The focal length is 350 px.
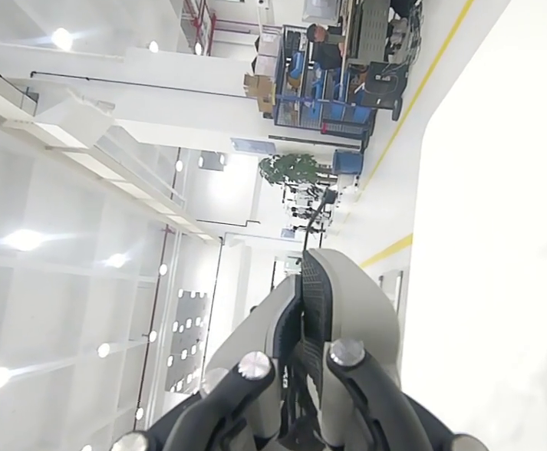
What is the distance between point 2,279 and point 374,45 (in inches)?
207.41

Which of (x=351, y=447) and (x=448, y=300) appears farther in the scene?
(x=448, y=300)

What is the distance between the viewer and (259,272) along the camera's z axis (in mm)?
7303

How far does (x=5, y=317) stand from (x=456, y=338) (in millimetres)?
5607

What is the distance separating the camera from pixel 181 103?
5245mm

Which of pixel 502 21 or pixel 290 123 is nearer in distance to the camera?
pixel 502 21

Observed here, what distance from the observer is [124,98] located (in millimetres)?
5312

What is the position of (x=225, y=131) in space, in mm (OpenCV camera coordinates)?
(-642, -1276, 5148)

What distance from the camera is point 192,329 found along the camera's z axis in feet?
23.74

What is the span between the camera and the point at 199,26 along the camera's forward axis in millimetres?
7201

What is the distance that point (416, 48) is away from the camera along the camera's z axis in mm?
3505

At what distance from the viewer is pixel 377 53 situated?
12.772 feet

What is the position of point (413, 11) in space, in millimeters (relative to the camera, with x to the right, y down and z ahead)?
(1423, -2083, 3605)

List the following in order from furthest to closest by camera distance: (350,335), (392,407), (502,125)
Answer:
1. (502,125)
2. (350,335)
3. (392,407)

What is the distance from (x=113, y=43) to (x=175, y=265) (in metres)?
4.01

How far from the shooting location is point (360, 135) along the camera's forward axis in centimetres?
509.1

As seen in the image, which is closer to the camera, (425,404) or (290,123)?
(425,404)

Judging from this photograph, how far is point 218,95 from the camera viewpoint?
5.21 meters

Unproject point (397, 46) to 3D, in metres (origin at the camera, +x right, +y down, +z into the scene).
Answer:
(1.370, -1.894, 3.877)

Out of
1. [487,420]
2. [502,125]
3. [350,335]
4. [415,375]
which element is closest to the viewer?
[350,335]

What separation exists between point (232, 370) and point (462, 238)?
49.5 cm

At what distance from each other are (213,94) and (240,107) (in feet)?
1.40

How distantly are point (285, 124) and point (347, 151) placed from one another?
1.05 metres
